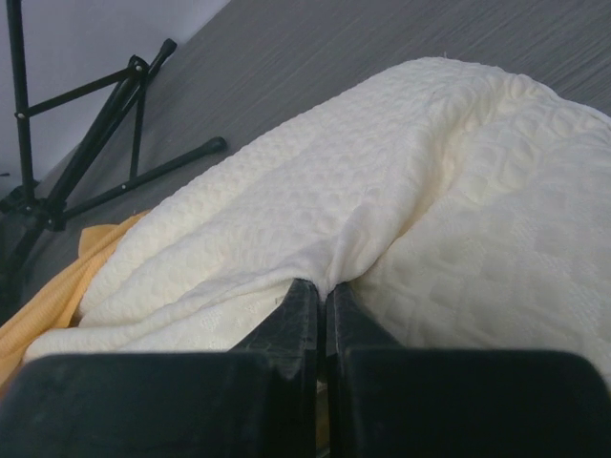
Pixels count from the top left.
[request] which one closer to camera, the point at (x=499, y=114) or the point at (x=110, y=47)? Format: JSON
[reply] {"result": "point at (x=499, y=114)"}
[request] Can you measure the point at (x=520, y=245) to the point at (x=438, y=124), in cm? Format: JSON
[reply] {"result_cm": 6.6}
[request] Roughly how far is the point at (x=68, y=114) from the point at (x=42, y=253) in the actual scene, in cm? Format: JSON
[reply] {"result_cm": 23.4}
[request] Find the depth of the point at (x=68, y=114). Give it in cm. Format: JSON
[reply] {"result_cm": 71.3}
[request] Could you estimate how far the point at (x=42, y=253) is from the camera, in cm? Format: JSON
[reply] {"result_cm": 69.4}
[request] distance from camera to the point at (x=438, y=124), in cm? Format: JSON
[reply] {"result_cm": 18.0}
[request] How much is the distance from the point at (x=570, y=249) to the point at (x=499, y=114), in cm? Format: JSON
[reply] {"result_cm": 7.5}
[request] camera to the point at (x=570, y=249) distance pls
Give it in cm. Format: JSON
[reply] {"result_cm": 13.6}
